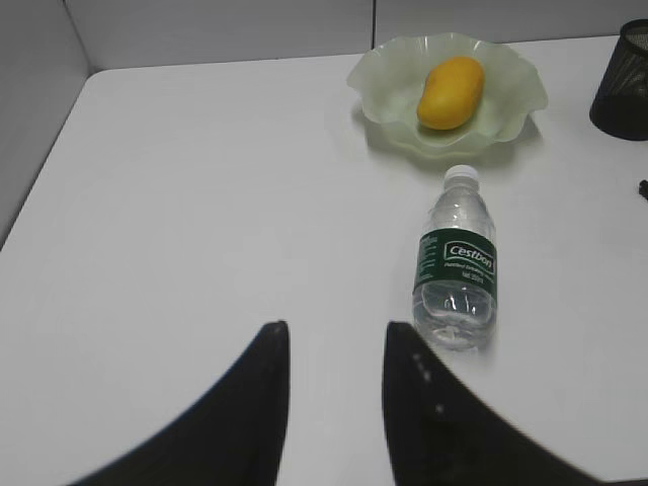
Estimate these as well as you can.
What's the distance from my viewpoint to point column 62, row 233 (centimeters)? ~49.1 cm
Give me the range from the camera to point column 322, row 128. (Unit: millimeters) ~591 mm
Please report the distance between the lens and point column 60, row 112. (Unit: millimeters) ~613 mm
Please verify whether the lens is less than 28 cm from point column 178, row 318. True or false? false
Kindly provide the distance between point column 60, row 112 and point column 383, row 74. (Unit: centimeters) ~39.6 cm
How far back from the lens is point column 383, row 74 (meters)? ~0.605 m
